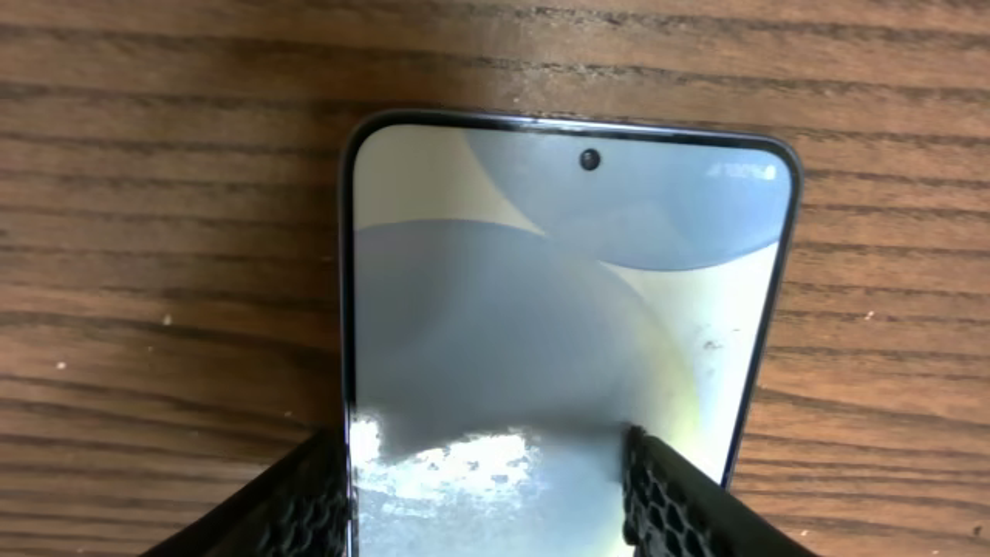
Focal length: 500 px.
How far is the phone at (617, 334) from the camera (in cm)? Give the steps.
Actual size ≈ 8.2 cm
Opposite edges: (344, 334), (766, 334)
Size in the image = 766 - 344 = 422 px
Distance = focal length × actual size / size in the image = 500 × 8.2 / 422 = 9.7 cm
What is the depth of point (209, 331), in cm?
8.7
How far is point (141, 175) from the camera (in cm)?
7.8
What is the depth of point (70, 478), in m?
0.091
